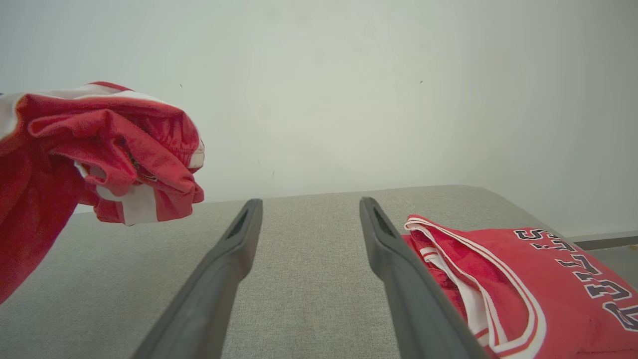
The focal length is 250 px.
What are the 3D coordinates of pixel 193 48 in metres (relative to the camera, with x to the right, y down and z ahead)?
(-0.287, -0.342, 0.546)

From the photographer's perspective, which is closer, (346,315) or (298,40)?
(346,315)

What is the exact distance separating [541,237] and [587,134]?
20.27 inches

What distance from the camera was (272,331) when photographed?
23.1cm

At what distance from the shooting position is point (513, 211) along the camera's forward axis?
0.40 m

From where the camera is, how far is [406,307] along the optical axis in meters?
0.06

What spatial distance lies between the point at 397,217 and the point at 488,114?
1.332ft

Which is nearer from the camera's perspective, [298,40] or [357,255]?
[357,255]

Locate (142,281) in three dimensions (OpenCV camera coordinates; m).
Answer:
(-0.220, 0.105, 0.297)

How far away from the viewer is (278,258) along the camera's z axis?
31.7 centimetres

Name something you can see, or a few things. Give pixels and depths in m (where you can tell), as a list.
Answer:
- garment (124,149)
- jersey (498,269): 0.238 m

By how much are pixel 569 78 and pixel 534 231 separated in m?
0.47

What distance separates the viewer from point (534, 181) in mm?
631

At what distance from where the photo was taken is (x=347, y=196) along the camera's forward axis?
482 mm

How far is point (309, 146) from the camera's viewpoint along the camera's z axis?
626mm

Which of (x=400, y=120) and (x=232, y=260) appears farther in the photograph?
(x=400, y=120)

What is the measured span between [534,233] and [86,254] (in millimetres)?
640

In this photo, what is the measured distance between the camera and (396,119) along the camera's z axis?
590 mm
